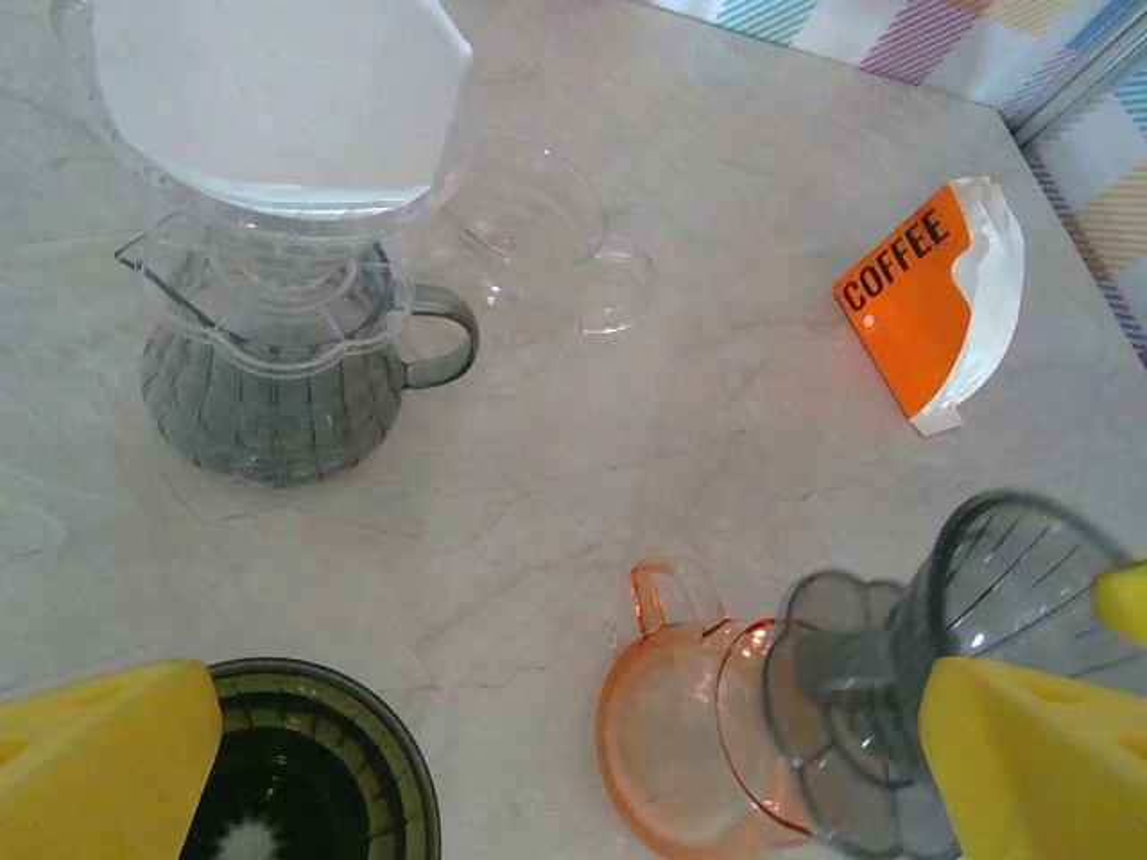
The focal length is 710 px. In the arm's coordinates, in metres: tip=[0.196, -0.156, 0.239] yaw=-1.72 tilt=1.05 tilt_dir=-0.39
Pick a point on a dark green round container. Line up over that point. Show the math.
Dark green round container: pixel (307, 789)
Spot straight below the gripper: (379, 784)
Offset right in the image ≈ -0.018 m
Offset up in the image ≈ 0.000 m
Image right, in the arm's axes = (cos(yaw), sin(yaw)) = (cos(-1.72), sin(-1.72)) = (-0.149, -0.989)
Image up, in the arm's axes = (-sin(yaw), cos(yaw)) = (0.989, -0.149)
Move = offset right × image right + offset up × image up = -0.018 × (-0.149, -0.989) + 0.000 × (0.989, -0.149) = (0.003, 0.018) m
Target = tip + move = (0.196, -0.156) + (0.003, 0.018) = (0.199, -0.138) m
Distance to move = √(0.003² + 0.018²) = 0.018 m
Lined up already (within 0.02 m)? 0.018 < 0.02, so yes
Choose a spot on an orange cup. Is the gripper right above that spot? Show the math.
Orange cup: pixel (690, 762)
Spot straight below the gripper: (379, 784)
Offset right in the image ≈ 0.153 m
Offset up in the image ≈ 0.018 m
Image right, in the arm's axes = (cos(yaw), sin(yaw)) = (cos(-1.72), sin(-1.72)) = (-0.149, -0.989)
Image up, in the arm's axes = (-sin(yaw), cos(yaw)) = (0.989, -0.149)
Move = offset right × image right + offset up × image up = 0.153 × (-0.149, -0.989) + 0.018 × (0.989, -0.149) = (-0.005, -0.154) m
Target = tip + move = (0.196, -0.156) + (-0.005, -0.154) = (0.191, -0.310) m
Distance to move = √((-0.005)² + (-0.154)²) = 0.154 m
Lined up (within 0.02 m)? 0.154 ≥ 0.02, so no
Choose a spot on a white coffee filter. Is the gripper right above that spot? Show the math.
White coffee filter: pixel (271, 92)
Spot straight below the gripper: (379, 784)
Offset right in the image ≈ -0.065 m
Offset up in the image ≈ 0.151 m
Image right, in the arm's axes = (cos(yaw), sin(yaw)) = (cos(-1.72), sin(-1.72)) = (-0.149, -0.989)
Image up, in the arm's axes = (-sin(yaw), cos(yaw)) = (0.989, -0.149)
Move = offset right × image right + offset up × image up = -0.065 × (-0.149, -0.989) + 0.151 × (0.989, -0.149) = (0.159, 0.042) m
Target = tip + move = (0.196, -0.156) + (0.159, 0.042) = (0.355, -0.114) m
Distance to move = √(0.159² + 0.042²) = 0.164 m
Lined up (within 0.02 m)? 0.164 ≥ 0.02, so no
